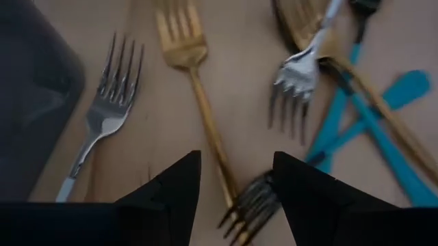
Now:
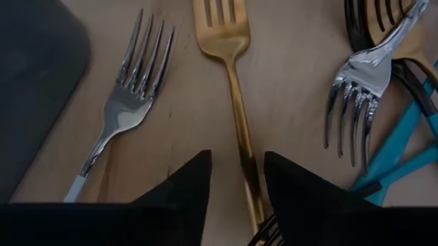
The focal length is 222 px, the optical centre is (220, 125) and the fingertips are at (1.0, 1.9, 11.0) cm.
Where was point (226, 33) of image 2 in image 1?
[187, 45]
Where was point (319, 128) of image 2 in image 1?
[266, 116]
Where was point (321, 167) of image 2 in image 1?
[275, 146]
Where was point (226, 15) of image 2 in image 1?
[186, 32]
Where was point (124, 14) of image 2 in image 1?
[100, 36]
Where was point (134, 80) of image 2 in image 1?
[112, 90]
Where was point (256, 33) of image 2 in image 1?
[212, 43]
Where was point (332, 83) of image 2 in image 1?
[273, 82]
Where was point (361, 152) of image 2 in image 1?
[300, 130]
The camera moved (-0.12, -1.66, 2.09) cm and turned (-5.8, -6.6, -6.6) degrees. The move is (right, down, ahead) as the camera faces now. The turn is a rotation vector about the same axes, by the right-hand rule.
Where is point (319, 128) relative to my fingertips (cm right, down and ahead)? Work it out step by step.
In image 1: (266, 116)
Lens distortion: small
Without the rotation = (266, 116) rotated by (5.8, 6.6, 6.6) degrees = (296, 100)
Parallax in y = 100 - 128 = -28 px
Pixels from centre = 100 - 125 = -25 px
Depth = (focal length * move down - pixels from centre * move ahead) / parallax = (222 * (-1.66) - (-25) * 2.09) / (-28) = (-368.52 - (-52.25)) / (-28) = -316.27 / (-28) = 11.3 cm
Right of the camera = (x - centre x) * depth / focal length = (319 - 220) * 11.3 / 222 = 5.0 cm
Down from the camera = (y - centre y) * depth / focal length = (128 - 125) * 11.3 / 222 = 0.2 cm
From the fingertips = (right, down, depth) - fingertips = (5.0, 0.2, 11.3) - (1.0, 1.9, 11.0) = (4.0, -1.7, 0.3) cm
Would closing now pinch that exact spot? maybe
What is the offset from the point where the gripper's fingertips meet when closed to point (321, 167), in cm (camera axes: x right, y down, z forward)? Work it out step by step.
In image 1: (275, 146)
Lens distortion: small
Without the rotation = (275, 146) rotated by (5.8, 6.6, 6.6) degrees = (301, 132)
Parallax in y = 132 - 167 = -35 px
Pixels from centre = 132 - 125 = 7 px
Depth = (focal length * move down - pixels from centre * move ahead) / parallax = (222 * (-1.66) - 7 * 2.09) / (-35) = (-368.52 - 14.63) / (-35) = -383.15 / (-35) = 10.9 cm
Right of the camera = (x - centre x) * depth / focal length = (321 - 220) * 10.9 / 222 = 5.0 cm
Down from the camera = (y - centre y) * depth / focal length = (167 - 125) * 10.9 / 222 = 2.1 cm
From the fingertips = (right, down, depth) - fingertips = (5.0, 2.1, 10.9) - (1.0, 1.9, 11.0) = (4.0, 0.2, -0.1) cm
Would closing now pinch that exact spot? maybe
